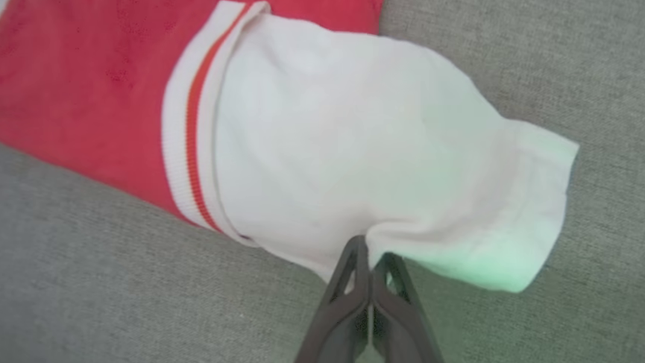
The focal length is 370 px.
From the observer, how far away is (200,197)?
0.113 meters

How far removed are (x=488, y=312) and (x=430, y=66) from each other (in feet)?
0.290

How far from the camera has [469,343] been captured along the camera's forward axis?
126mm

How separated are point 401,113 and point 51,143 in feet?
0.403

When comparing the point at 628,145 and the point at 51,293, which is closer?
the point at 628,145

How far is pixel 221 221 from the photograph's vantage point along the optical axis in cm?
11.5

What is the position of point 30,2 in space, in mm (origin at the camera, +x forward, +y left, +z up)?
(133, 101, 62)

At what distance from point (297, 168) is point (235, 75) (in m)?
0.033

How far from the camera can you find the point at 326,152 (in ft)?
0.357

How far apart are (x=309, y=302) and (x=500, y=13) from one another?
0.135m

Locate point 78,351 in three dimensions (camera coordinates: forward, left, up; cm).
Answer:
(15.9, 10.0, -7.0)

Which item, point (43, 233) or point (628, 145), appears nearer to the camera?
point (628, 145)

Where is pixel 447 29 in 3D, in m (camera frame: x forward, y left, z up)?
(0.138, -0.049, 0.060)

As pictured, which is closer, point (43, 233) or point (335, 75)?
point (335, 75)

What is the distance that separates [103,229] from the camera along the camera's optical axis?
0.521 ft

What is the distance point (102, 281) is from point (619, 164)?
20.7cm

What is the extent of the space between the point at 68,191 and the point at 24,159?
0.027 meters

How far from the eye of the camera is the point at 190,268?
0.150 metres

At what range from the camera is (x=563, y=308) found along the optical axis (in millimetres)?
120

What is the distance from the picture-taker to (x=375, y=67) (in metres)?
0.109

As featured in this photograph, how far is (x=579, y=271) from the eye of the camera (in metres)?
0.120
